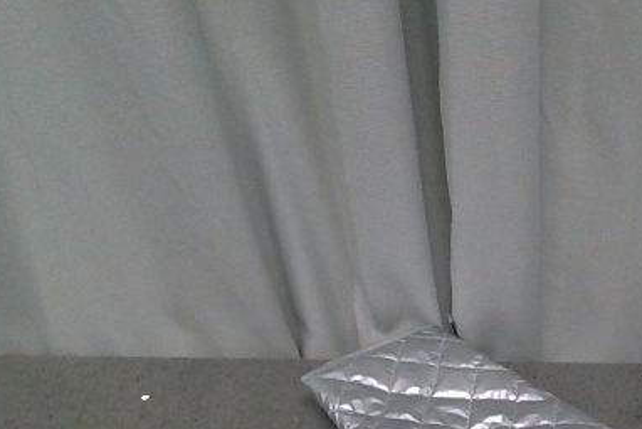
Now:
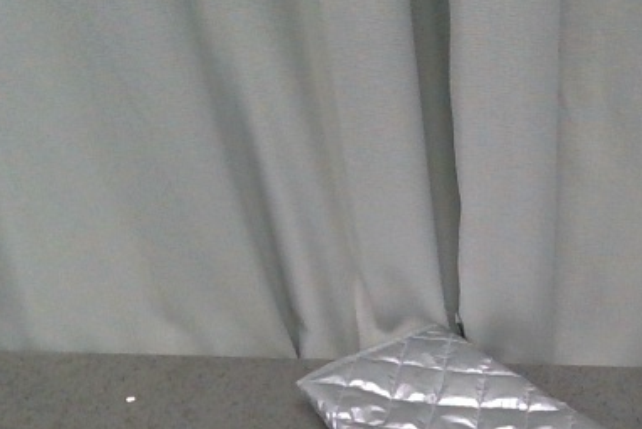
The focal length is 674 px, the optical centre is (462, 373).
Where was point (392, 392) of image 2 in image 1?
[390, 386]
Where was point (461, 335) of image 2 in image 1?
[454, 334]
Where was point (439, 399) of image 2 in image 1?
[434, 392]
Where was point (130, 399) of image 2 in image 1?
[144, 397]
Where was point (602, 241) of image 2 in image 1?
[584, 244]
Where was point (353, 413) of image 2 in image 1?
[354, 404]
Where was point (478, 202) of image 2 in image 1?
[467, 209]
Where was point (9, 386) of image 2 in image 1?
[30, 387]
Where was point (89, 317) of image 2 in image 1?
[105, 322]
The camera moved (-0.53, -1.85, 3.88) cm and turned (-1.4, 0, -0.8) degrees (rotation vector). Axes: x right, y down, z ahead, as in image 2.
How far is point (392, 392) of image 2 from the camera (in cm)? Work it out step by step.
Match in image 1: (390, 386)
Lens distortion: small
Corrected for the turn = (390, 386) rotated by (1.4, 0, 0.8) degrees = (390, 369)
Disparity in y = 369 − 392 = -23 px
Pixels from centre = 369 − 373 = -4 px
Depth = (focal length × move down − pixels from centre × move ahead) / disparity = (674 × (-1.85) − (-4) × 3.88) / (-23) = (-1246.9 − (-15.52)) / (-23) = -1231.38 / (-23) = 53.5 cm
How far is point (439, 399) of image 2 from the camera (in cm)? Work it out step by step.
Match in image 1: (434, 392)
Lens distortion: small
Corrected for the turn = (434, 392) rotated by (1.4, 0, 0.8) degrees = (434, 375)
Disparity in y = 375 − 399 = -24 px
Pixels from centre = 375 − 373 = 2 px
Depth = (focal length × move down − pixels from centre × move ahead) / disparity = (674 × (-1.85) − 2 × 3.88) / (-24) = (-1246.9 − 7.76) / (-24) = -1254.66 / (-24) = 52.3 cm
